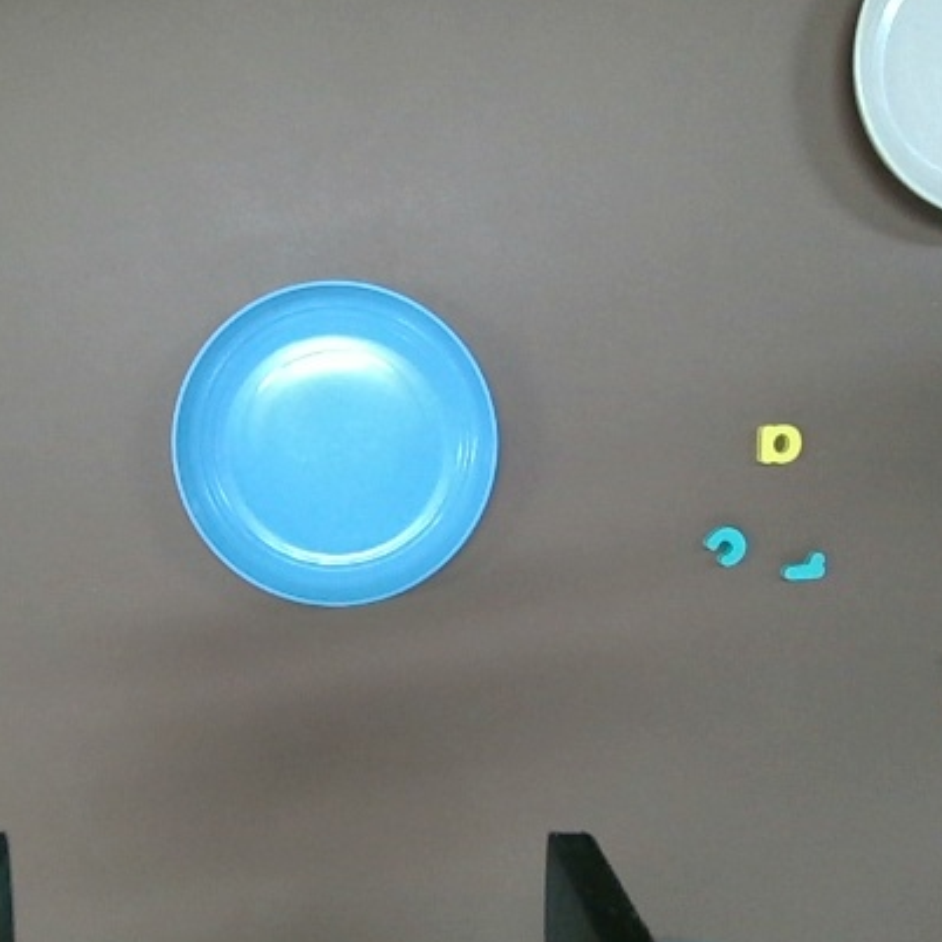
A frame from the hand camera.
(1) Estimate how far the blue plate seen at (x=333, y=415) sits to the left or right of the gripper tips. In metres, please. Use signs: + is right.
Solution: 0.007
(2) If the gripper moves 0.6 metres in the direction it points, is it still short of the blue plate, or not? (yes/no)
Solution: no
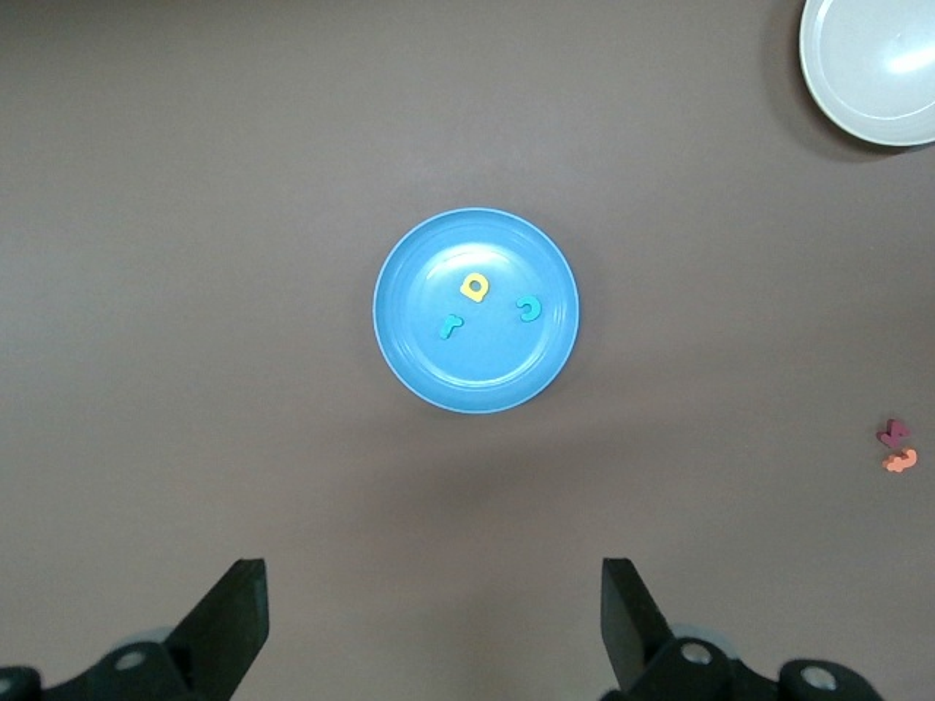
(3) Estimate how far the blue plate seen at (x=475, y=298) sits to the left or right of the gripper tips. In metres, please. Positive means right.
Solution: 0.013
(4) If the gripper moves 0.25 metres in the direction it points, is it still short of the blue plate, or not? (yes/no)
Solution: yes
